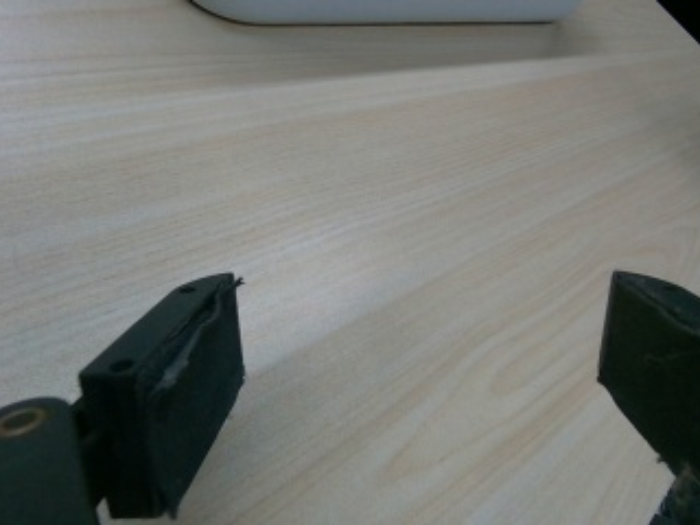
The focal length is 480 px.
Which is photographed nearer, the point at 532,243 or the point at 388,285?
the point at 388,285

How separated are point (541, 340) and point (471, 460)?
60 mm

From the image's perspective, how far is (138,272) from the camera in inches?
5.30

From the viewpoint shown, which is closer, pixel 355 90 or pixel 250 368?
pixel 250 368

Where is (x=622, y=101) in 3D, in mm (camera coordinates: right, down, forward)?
(195, -116, 325)

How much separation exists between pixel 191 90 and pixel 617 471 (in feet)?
0.67

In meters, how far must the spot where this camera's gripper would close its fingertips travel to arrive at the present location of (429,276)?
0.06

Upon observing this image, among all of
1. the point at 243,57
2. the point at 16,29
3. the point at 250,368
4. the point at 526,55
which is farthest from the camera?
the point at 526,55

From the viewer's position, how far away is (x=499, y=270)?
189mm

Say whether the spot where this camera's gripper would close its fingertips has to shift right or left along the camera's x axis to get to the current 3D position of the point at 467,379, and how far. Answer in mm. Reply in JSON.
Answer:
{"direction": "right", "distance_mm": 21}

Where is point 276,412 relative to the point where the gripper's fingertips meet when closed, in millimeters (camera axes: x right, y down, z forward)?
(-38, 33, 16)

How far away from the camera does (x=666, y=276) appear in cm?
23.4

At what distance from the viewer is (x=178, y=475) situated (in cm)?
7.2

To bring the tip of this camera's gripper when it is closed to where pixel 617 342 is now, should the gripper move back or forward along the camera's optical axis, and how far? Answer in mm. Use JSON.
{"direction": "back", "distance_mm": 27}

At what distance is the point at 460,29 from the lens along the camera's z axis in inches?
11.05

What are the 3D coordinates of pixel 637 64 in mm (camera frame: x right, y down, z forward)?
(240, -166, 377)

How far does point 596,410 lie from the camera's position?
0.561 ft

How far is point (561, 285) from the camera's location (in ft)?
0.65

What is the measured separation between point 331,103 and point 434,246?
0.07 metres

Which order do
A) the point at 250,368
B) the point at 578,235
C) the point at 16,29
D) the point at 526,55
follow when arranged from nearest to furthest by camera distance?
1. the point at 250,368
2. the point at 16,29
3. the point at 578,235
4. the point at 526,55

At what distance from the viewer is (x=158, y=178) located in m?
0.15

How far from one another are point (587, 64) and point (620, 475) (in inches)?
11.45

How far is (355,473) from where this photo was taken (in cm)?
12.8

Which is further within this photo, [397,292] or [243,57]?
[243,57]

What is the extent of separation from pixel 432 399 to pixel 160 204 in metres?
0.10

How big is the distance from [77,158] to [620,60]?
1.291 feet

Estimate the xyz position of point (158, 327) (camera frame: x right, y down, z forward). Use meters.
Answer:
(-0.029, 0.010, 0.075)
